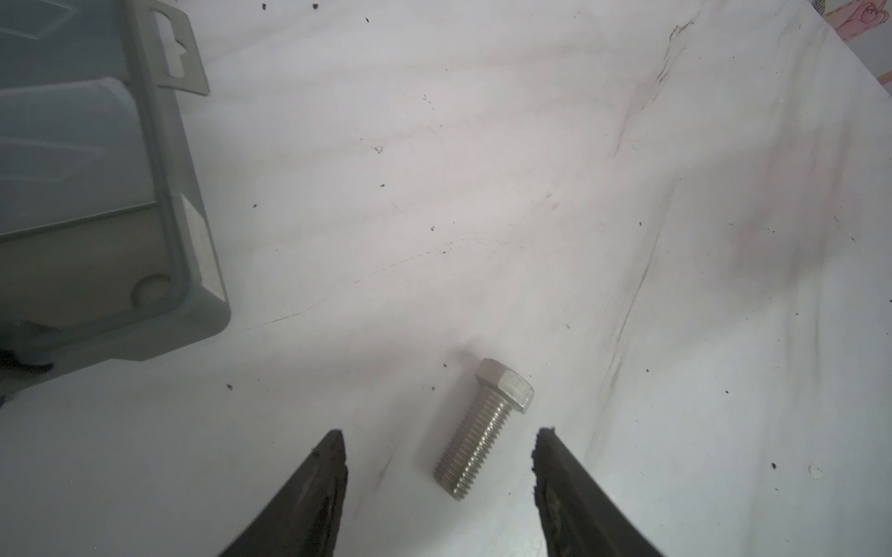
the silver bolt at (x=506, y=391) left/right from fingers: right: 2.7 centimeters
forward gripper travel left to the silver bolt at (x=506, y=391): 3.0 centimeters
